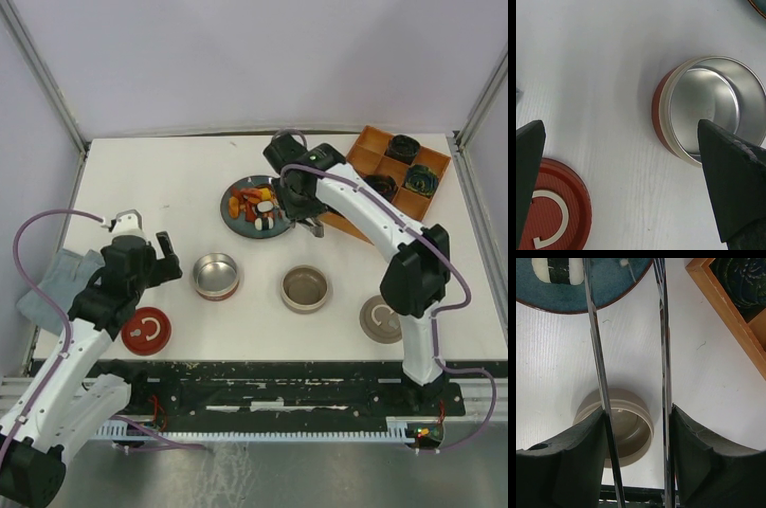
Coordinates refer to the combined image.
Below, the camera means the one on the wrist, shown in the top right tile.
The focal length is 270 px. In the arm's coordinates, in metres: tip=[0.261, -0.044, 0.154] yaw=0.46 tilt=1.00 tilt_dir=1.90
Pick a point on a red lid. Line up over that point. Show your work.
Red lid: at (555, 215)
Where the gripper would land: (596, 123)
Error right in the picture: about -0.041 m
Error up in the picture: about -0.088 m
Picture right, in the arm's axes = (cos(yaw), sin(yaw)) = (cos(0.46), sin(0.46)) = (0.896, 0.444)
Picture up, in the arm's axes = (-sin(yaw), cos(yaw)) = (-0.444, 0.896)
Move = error right * picture right + error up * picture up = -0.041 * (0.896, 0.444) + (-0.088) * (-0.444, 0.896) = (0.002, -0.097) m
Target = tip + move = (0.261, -0.044) + (0.002, -0.097) = (0.263, -0.141) m
Length of the move = sqrt(0.002^2 + (-0.097)^2) = 0.097 m
Lined up to begin with (within 0.02 m)? 0.097 >= 0.02, so no
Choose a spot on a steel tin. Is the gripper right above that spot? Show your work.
Steel tin: at (718, 108)
Where the gripper would land: (596, 123)
Error right in the picture: about 0.144 m
Error up in the picture: about 0.016 m
Picture right, in the arm's axes = (cos(yaw), sin(yaw)) = (cos(0.46), sin(0.46)) = (0.896, 0.444)
Picture up, in the arm's axes = (-sin(yaw), cos(yaw)) = (-0.444, 0.896)
Move = error right * picture right + error up * picture up = 0.144 * (0.896, 0.444) + 0.016 * (-0.444, 0.896) = (0.122, 0.078) m
Target = tip + move = (0.261, -0.044) + (0.122, 0.078) = (0.383, 0.034) m
Length of the move = sqrt(0.122^2 + 0.078^2) = 0.145 m
Lined up (within 0.02 m)? 0.145 >= 0.02, so no
